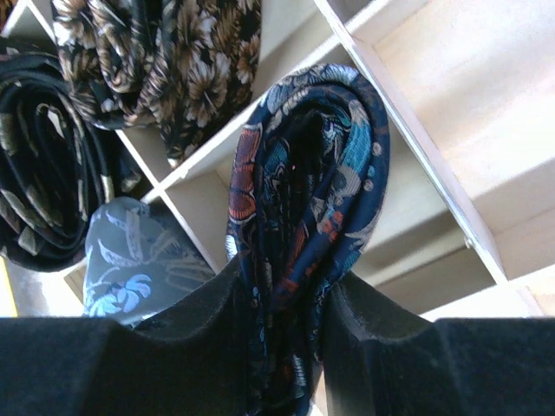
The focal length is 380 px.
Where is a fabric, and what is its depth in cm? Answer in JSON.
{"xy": [310, 165], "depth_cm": 10.7}
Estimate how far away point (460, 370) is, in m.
0.03
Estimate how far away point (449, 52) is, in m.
0.16
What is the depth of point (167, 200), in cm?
18.0
